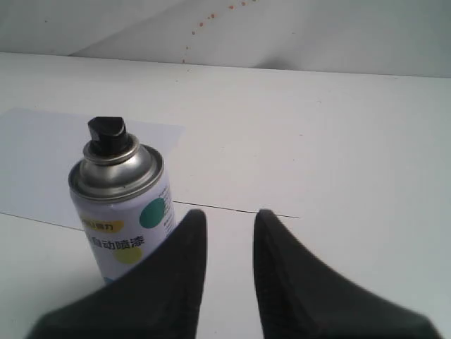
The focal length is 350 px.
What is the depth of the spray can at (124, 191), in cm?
20.6
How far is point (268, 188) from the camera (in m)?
0.399
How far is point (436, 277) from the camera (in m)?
0.300
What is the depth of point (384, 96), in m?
0.573
